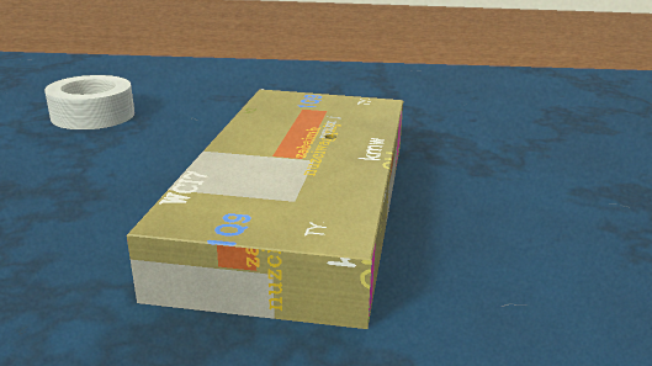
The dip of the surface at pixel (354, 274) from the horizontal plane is 90 deg.
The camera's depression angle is 26 deg.
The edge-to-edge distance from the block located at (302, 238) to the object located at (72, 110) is 9 cm.
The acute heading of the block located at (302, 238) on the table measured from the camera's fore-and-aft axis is 10 deg.
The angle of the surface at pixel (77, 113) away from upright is 0 deg.
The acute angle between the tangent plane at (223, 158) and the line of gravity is 90 deg.
